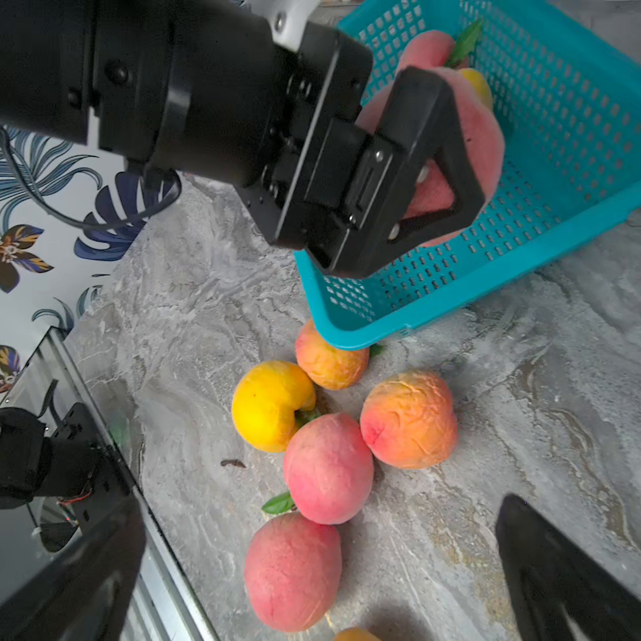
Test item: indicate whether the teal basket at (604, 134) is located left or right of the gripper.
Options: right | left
right
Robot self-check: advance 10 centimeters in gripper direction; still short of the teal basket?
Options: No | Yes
Yes
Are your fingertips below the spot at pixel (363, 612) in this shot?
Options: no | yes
no
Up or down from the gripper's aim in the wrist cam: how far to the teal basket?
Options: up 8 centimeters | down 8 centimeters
up 8 centimeters
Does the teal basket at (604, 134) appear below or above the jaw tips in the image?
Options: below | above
above
